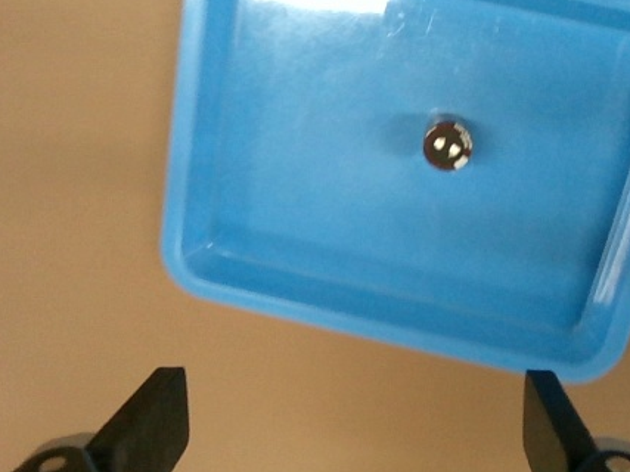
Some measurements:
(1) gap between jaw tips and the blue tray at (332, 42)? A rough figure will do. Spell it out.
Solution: Twenty-eight centimetres.
